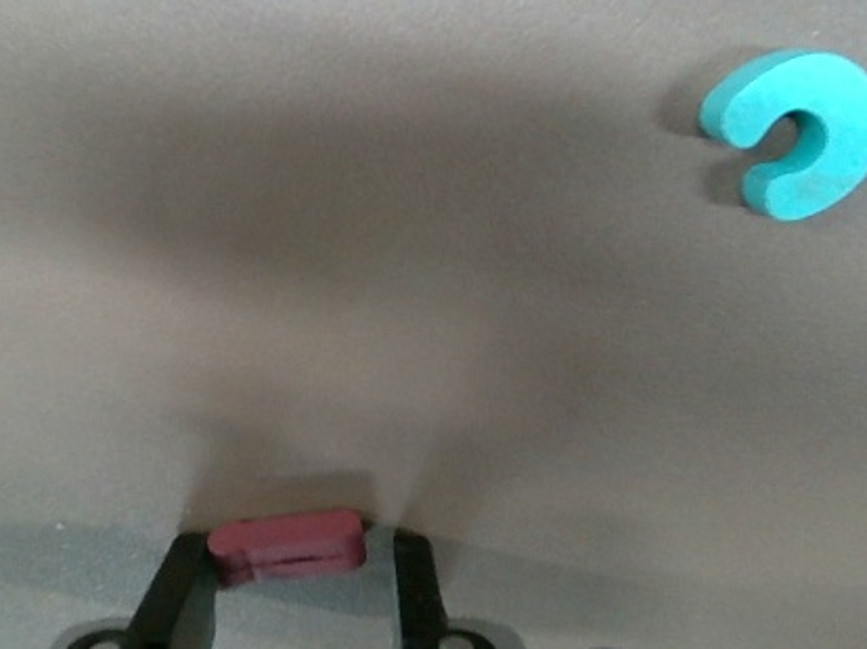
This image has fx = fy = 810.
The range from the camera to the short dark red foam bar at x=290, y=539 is 14.4cm.
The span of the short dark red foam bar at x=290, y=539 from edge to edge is 1.1cm.
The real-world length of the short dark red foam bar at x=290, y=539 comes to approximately 2.8cm.
